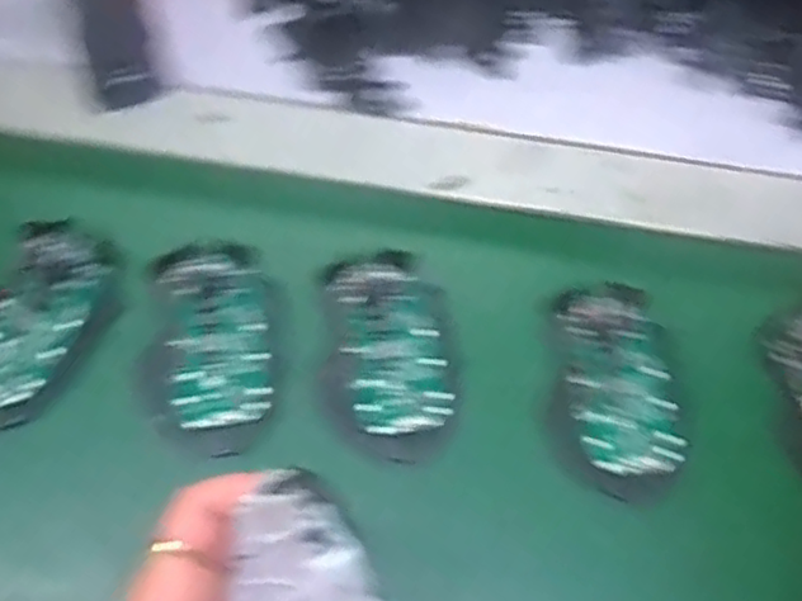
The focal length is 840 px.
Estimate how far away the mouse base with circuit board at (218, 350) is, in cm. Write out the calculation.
Edge pixels: (210, 243), (210, 457)
Physical size ≈ 11.5 cm
Apparent size = 457 - 243 = 214 px
Distance = focal length × physical size / apparent size = 840 × 11.5 / 214 = 45.1 cm
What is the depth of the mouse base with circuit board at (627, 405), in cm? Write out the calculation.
Edge pixels: (598, 284), (634, 501)
Physical size ≈ 11.7 cm
Apparent size = √((634 - 598)² + (501 - 284)²) = 220 px
Distance = focal length × physical size / apparent size = 840 × 11.7 / 220 = 44.7 cm
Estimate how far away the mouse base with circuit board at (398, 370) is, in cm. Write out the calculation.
Edge pixels: (388, 250), (394, 462)
Physical size ≈ 11.3 cm
Apparent size = √((394 - 388)² + (462 - 250)²) = 212 px
Distance = focal length × physical size / apparent size = 840 × 11.3 / 212 = 44.8 cm
